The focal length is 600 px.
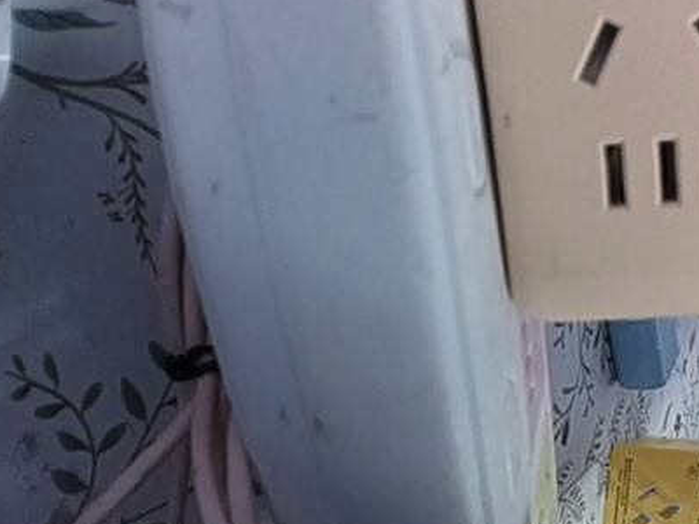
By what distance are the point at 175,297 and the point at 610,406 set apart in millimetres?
239

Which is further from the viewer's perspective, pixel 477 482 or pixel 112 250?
pixel 112 250

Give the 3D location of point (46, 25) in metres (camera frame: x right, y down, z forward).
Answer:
(-0.055, -0.042, 0.092)

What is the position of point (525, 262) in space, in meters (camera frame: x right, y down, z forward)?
(0.020, 0.000, 0.066)

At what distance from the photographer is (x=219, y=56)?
0.05 m

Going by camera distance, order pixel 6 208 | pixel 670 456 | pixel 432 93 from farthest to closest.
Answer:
pixel 670 456, pixel 6 208, pixel 432 93

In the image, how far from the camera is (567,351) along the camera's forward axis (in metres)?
0.23

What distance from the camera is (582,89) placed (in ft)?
0.19

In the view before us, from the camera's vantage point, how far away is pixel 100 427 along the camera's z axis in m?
0.10

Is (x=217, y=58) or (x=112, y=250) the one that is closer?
(x=217, y=58)

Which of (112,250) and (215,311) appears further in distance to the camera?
(112,250)

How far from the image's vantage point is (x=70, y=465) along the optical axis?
0.09 metres

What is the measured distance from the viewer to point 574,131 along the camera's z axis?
0.06 m

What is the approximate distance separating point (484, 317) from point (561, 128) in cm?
2.2

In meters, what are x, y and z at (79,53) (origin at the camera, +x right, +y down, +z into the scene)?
(-0.050, -0.037, 0.097)

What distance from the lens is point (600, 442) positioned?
0.26 meters

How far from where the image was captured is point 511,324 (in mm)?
73

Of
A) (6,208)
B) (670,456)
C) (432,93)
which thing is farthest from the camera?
(670,456)

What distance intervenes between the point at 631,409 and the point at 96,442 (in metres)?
0.29

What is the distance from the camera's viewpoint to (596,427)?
257 millimetres

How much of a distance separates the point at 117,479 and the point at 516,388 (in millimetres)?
71

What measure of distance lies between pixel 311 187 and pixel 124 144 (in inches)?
2.53
